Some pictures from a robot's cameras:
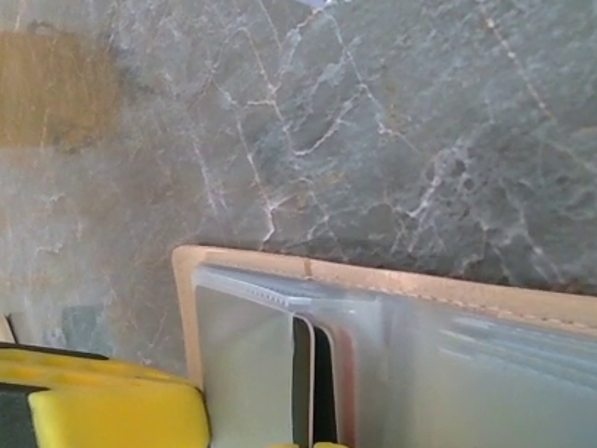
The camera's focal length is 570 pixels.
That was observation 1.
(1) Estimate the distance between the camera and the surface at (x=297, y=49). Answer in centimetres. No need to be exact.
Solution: 11
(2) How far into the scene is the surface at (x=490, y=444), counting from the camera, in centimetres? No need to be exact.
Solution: 8
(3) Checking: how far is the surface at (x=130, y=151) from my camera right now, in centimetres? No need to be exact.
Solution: 18
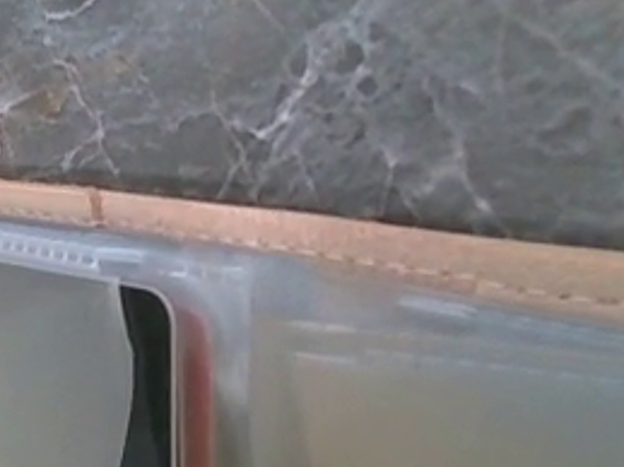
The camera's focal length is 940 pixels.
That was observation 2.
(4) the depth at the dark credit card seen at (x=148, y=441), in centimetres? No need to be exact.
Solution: 9
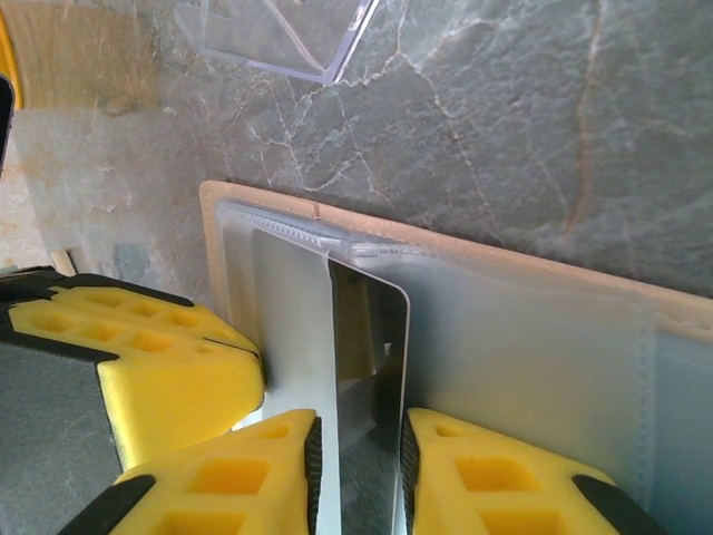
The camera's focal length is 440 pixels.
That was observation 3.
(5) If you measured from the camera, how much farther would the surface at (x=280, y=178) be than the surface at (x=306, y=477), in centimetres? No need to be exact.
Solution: 4
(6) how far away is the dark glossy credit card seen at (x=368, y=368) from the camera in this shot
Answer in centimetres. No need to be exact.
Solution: 9
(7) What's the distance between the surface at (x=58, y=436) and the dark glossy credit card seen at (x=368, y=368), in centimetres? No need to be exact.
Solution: 7
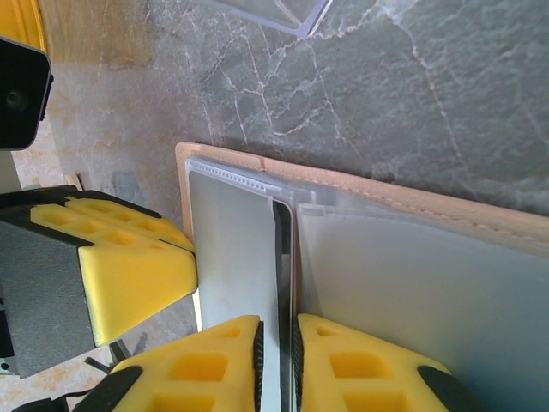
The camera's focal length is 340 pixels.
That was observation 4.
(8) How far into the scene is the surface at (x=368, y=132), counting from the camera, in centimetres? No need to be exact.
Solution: 7
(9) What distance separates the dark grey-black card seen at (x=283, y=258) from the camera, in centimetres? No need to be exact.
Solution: 9
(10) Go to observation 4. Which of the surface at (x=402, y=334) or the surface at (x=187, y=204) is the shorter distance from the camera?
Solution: surface at (x=402, y=334)
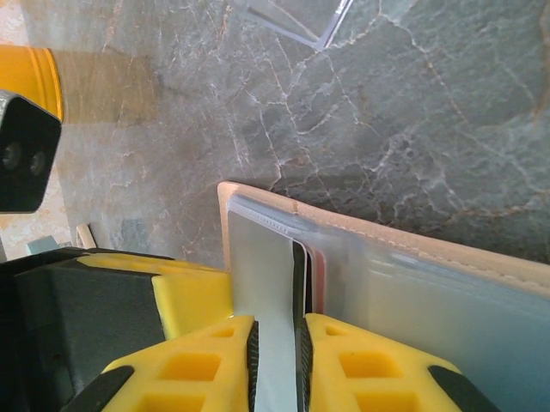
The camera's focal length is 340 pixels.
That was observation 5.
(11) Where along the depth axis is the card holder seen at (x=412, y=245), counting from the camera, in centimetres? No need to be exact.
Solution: 8
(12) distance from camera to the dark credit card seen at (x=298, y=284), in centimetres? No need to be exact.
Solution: 11
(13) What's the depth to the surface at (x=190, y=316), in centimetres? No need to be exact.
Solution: 13
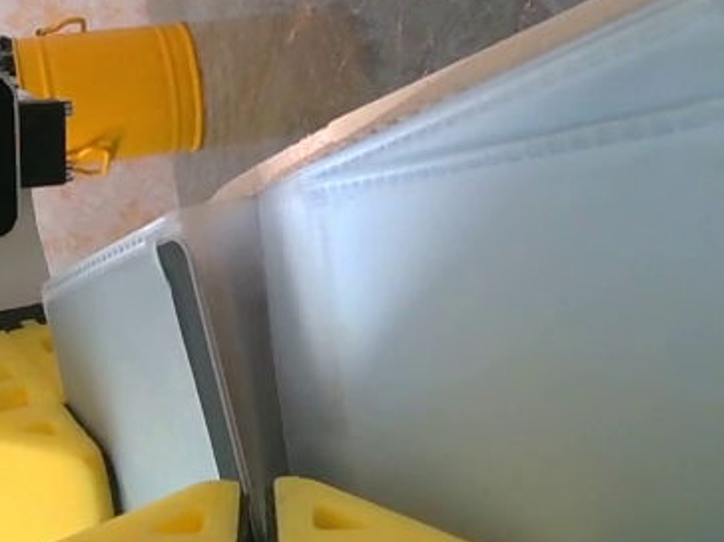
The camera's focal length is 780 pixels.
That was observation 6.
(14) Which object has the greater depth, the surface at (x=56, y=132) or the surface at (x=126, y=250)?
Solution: surface at (x=56, y=132)
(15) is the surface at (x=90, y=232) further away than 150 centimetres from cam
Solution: No.
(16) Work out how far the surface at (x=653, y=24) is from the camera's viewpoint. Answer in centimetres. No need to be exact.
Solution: 6
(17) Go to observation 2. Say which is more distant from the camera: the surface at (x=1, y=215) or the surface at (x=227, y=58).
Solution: surface at (x=1, y=215)
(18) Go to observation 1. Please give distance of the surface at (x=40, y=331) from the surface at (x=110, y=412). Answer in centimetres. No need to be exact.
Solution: 25
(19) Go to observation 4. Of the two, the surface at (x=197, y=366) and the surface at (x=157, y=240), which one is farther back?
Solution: surface at (x=157, y=240)
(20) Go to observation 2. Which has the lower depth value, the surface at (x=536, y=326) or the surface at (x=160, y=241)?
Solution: surface at (x=536, y=326)
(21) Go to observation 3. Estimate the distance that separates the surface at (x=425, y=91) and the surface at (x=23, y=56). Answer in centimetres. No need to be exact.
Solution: 39
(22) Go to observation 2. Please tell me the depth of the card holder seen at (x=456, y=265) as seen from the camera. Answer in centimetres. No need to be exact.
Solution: 7
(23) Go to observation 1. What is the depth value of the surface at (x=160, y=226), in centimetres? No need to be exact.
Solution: 17
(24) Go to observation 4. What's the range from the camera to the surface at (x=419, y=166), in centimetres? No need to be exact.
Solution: 6
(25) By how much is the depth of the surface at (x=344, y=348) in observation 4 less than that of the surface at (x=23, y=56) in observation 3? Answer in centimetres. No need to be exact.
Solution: 26
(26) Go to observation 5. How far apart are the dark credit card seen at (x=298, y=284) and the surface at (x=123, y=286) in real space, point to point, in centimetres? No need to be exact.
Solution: 6
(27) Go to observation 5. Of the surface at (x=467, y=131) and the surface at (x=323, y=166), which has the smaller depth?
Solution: surface at (x=467, y=131)
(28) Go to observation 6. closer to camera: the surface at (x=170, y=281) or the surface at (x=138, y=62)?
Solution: surface at (x=170, y=281)
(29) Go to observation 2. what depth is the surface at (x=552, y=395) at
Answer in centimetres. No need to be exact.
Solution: 7
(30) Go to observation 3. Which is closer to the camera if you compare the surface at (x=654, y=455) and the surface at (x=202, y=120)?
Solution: surface at (x=654, y=455)
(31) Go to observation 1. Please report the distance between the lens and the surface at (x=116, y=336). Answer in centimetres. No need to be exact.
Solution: 22
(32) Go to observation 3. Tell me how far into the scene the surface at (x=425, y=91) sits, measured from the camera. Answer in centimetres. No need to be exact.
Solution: 8
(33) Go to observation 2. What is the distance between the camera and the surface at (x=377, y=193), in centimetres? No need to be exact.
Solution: 8
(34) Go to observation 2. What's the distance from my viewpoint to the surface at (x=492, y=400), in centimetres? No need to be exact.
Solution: 7
